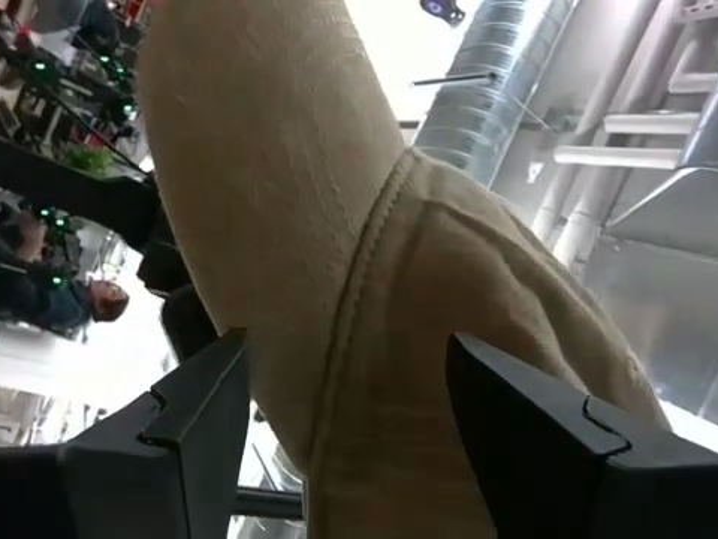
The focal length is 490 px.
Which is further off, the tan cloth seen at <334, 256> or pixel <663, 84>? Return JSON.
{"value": "pixel <663, 84>"}
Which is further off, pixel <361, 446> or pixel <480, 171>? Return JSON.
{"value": "pixel <480, 171>"}
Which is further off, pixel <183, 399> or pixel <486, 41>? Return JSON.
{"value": "pixel <486, 41>"}
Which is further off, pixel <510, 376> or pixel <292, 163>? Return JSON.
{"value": "pixel <292, 163>"}
